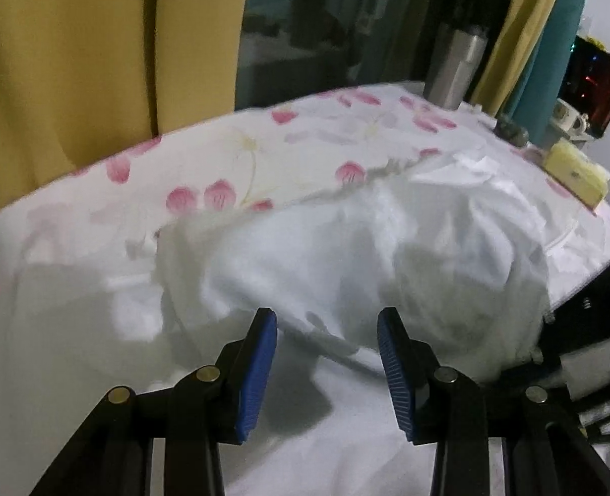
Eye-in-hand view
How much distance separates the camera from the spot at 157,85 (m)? 0.247 meters or so.
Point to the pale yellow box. 576,169
